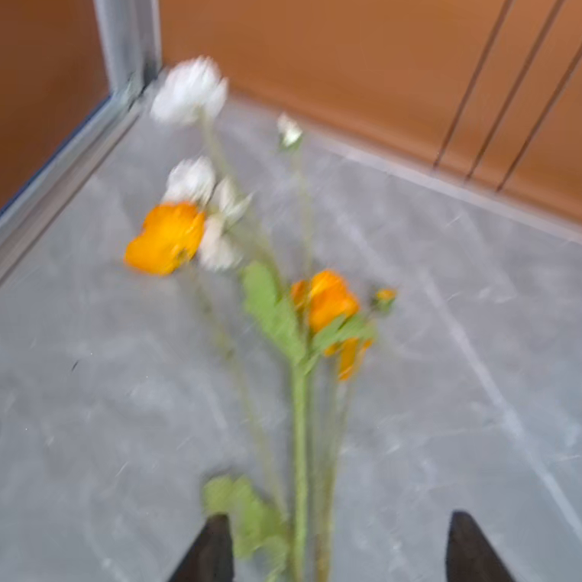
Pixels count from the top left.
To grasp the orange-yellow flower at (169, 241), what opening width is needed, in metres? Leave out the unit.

0.041

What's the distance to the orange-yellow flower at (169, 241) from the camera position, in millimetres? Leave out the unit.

378

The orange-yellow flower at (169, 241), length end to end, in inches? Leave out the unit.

2.3

